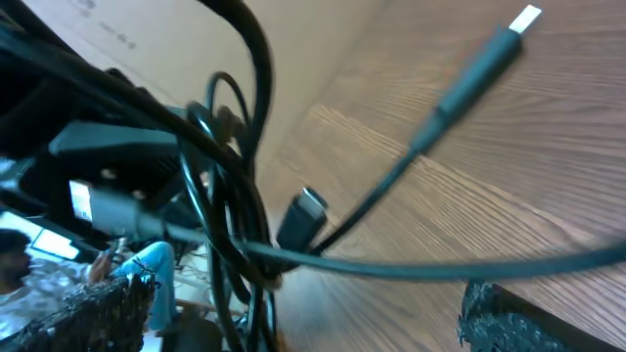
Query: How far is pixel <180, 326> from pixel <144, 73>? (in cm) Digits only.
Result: 60.0
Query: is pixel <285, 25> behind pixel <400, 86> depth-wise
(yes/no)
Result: Yes
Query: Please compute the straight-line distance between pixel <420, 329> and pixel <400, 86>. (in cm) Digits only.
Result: 43.3
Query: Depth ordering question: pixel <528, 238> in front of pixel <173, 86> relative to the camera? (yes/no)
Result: Yes
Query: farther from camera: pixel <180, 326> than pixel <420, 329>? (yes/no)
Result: Yes
